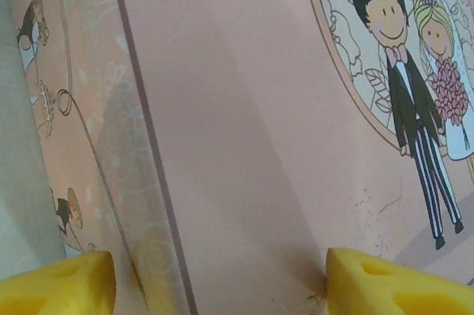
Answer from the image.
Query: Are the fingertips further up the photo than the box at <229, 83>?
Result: no
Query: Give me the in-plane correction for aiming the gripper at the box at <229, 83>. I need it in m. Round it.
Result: right 0.00 / up 0.04
